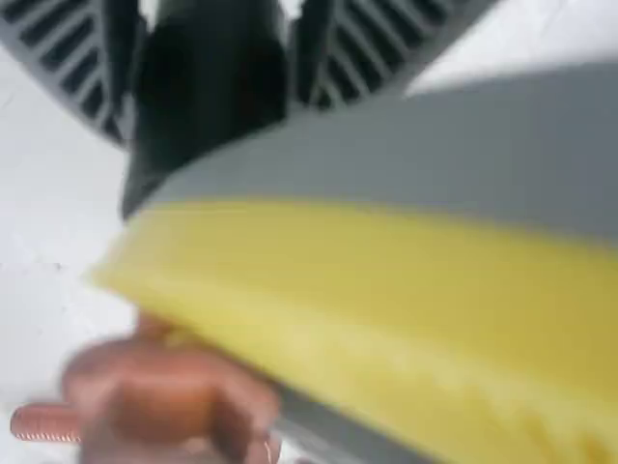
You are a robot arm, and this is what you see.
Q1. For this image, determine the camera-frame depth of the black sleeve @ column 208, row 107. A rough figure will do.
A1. around 11 centimetres

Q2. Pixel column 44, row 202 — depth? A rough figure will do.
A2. around 24 centimetres

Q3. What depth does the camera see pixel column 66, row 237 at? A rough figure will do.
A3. around 23 centimetres

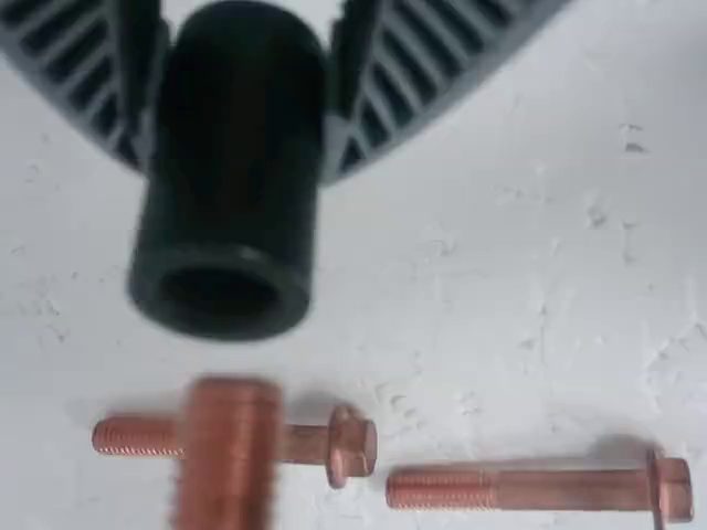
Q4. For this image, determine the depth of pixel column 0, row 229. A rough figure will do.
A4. around 25 centimetres

